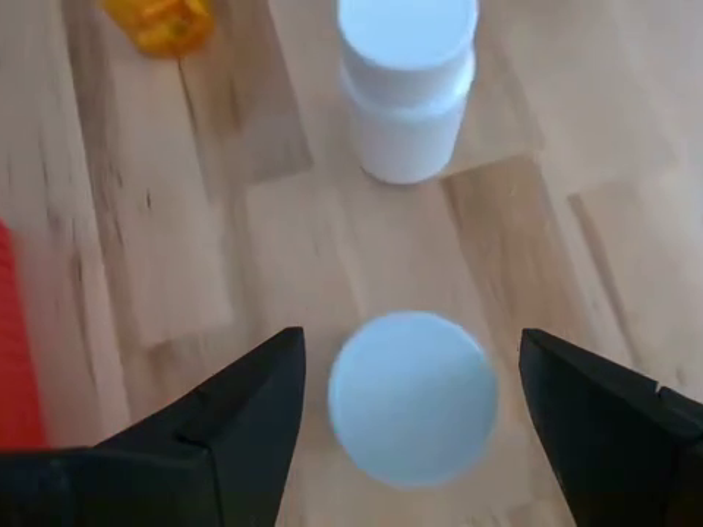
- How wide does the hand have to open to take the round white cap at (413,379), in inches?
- Approximately 1.4 in.
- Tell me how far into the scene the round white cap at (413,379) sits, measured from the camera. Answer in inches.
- Roughly 3.8 in from the viewpoint.
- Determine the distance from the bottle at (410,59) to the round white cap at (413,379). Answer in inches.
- About 3.0 in, straight-line.
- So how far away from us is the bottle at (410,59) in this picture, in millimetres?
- I'd say 115 mm.
